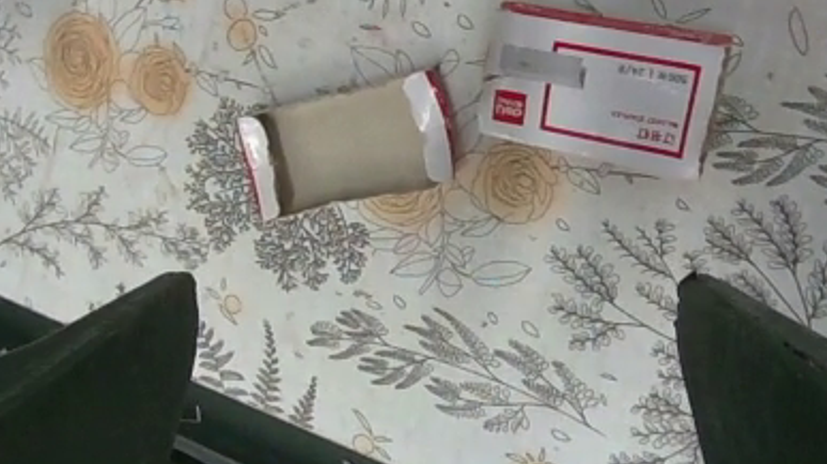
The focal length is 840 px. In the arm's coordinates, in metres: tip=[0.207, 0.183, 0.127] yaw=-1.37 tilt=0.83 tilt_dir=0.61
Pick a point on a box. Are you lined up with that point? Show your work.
Box: pixel (618, 93)
Going straight down, the gripper lands at: (598, 206)
Error right in the picture ≈ 0.008 m
Error up in the picture ≈ 0.035 m
Picture right, in the arm's axes = (cos(yaw), sin(yaw)) = (cos(-1.37), sin(-1.37)) = (0.199, -0.980)
Picture up, in the arm's axes = (-sin(yaw), cos(yaw)) = (0.980, 0.199)
Move = error right * picture right + error up * picture up = 0.008 * (0.199, -0.980) + 0.035 * (0.980, 0.199) = (0.036, -0.001) m
Target = tip + move = (0.207, 0.183) + (0.036, -0.001) = (0.243, 0.182) m
Length of the move = sqrt(0.036^2 + (-0.001)^2) = 0.036 m
Lined up (within 0.02 m)? 0.036 >= 0.02, so no
